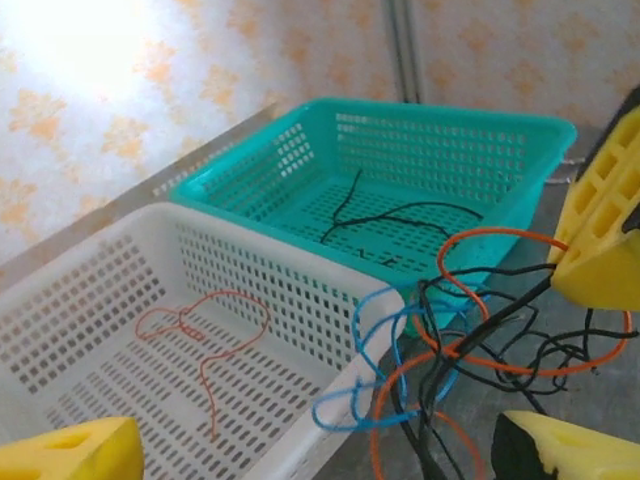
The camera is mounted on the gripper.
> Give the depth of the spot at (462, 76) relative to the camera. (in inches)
Looks like 32.9 inches.
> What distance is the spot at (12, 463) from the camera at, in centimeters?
I'd estimate 7.1 centimeters.
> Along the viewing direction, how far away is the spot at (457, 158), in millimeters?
I'd say 570 millimeters.
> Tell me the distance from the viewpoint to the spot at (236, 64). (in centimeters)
Roughly 66.7 centimeters.
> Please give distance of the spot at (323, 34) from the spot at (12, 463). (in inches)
That's roughly 30.2 inches.
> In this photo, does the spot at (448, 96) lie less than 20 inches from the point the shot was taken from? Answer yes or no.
No
